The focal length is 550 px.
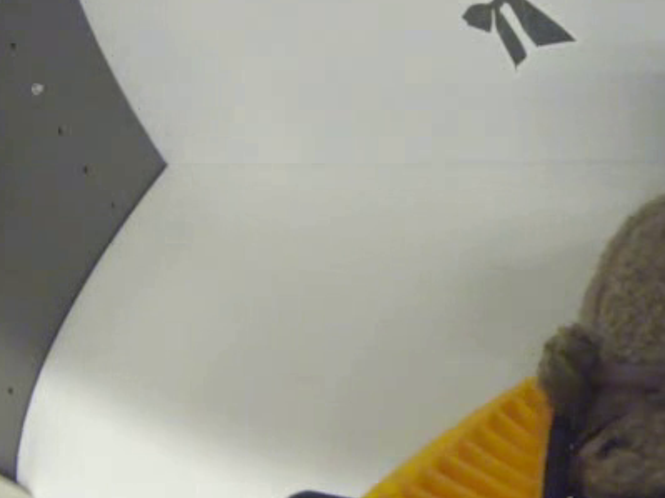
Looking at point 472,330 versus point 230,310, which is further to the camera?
point 230,310

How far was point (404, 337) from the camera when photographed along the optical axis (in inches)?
8.52

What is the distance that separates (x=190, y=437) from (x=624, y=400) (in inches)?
7.46

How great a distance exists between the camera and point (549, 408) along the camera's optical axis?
117 mm

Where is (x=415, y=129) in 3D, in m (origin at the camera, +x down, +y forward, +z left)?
(-0.068, 0.261, -0.041)

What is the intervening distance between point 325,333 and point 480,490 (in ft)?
0.458

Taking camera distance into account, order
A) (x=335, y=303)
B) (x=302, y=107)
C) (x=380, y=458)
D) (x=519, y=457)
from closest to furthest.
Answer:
(x=519, y=457) → (x=380, y=458) → (x=335, y=303) → (x=302, y=107)

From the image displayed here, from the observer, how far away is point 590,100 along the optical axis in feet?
0.684

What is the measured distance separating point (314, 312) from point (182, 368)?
0.077m

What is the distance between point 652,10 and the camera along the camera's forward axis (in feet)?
0.529

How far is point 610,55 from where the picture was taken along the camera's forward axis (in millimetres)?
186

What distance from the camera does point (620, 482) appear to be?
0.263 ft

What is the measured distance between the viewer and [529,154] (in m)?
0.247

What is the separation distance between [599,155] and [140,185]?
28.6 centimetres

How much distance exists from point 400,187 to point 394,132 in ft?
0.106

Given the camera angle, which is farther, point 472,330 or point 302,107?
point 302,107

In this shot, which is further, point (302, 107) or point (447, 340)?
point (302, 107)

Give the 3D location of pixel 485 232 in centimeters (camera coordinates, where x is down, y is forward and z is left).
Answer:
(-0.9, 24.0, -7.1)

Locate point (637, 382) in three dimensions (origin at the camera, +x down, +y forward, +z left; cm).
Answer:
(3.4, 9.6, -6.0)

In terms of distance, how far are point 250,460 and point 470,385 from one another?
99 millimetres

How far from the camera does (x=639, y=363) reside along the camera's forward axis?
0.099m

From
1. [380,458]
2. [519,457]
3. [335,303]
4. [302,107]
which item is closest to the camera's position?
[519,457]

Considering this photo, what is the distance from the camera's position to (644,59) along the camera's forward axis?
7.09 inches
